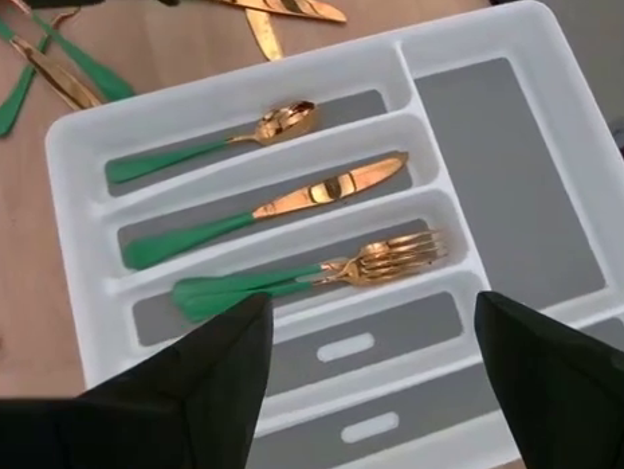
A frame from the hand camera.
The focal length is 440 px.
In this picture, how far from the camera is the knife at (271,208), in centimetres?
33.9 centimetres
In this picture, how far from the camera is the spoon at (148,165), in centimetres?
34.9 centimetres
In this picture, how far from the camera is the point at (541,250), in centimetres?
33.2 centimetres
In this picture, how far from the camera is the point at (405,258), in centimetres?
31.8 centimetres
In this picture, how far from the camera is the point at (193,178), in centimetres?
33.5 centimetres
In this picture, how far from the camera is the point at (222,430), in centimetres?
7.3 centimetres
